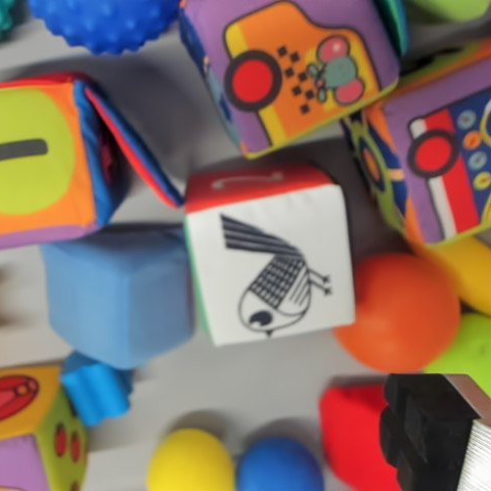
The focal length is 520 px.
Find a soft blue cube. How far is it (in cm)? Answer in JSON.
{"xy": [120, 285], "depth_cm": 30.0}
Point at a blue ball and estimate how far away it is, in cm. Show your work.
Location: (276, 464)
Edge pixels: (238, 464), (318, 464)
Size in the image = 318 - 238 = 80 px
Actual size ~ 5.5 cm
Depth = focal length * actual size / size in the image = 520 * 5.5 / 80 = 35.8 cm
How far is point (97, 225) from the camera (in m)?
0.27
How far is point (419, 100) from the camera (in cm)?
24.0
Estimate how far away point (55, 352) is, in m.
0.37
